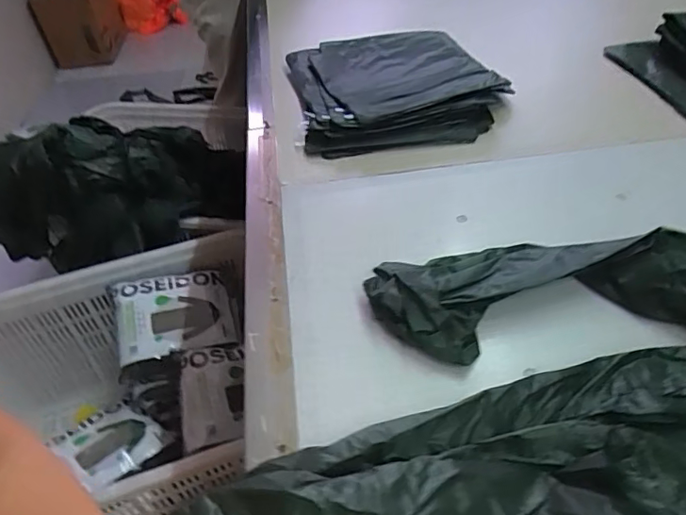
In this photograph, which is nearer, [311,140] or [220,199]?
[311,140]

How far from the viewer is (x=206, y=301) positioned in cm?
124.2

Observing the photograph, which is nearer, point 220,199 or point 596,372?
point 596,372

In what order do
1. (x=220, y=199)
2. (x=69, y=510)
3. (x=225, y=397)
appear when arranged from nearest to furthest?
(x=69, y=510) → (x=225, y=397) → (x=220, y=199)

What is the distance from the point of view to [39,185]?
1.303 meters

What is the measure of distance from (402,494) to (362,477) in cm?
3.3

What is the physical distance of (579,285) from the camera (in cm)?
60.3

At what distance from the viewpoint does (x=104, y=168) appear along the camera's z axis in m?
1.289

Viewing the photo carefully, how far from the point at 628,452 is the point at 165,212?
114.9 cm

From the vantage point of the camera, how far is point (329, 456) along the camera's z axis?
44.8cm

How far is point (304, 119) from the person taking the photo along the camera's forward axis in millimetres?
844

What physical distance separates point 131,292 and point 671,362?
107.9 cm

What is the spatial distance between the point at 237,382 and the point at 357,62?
2.221 ft

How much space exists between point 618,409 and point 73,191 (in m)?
1.239

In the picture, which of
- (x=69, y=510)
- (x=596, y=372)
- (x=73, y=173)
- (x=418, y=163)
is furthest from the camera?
(x=73, y=173)

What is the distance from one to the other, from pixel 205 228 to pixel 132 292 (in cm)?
24.1

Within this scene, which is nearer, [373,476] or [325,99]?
[373,476]

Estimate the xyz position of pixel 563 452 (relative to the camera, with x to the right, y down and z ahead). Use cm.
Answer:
(18.8, 16.5, 45.3)

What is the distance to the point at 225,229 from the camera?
131.8cm

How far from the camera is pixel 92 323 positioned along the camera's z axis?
130.4 centimetres

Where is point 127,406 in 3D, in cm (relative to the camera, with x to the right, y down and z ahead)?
(-50.3, 34.7, 124.4)

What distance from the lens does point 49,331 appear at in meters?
1.278

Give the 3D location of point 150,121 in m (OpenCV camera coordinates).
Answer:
(-0.635, -0.449, 1.755)
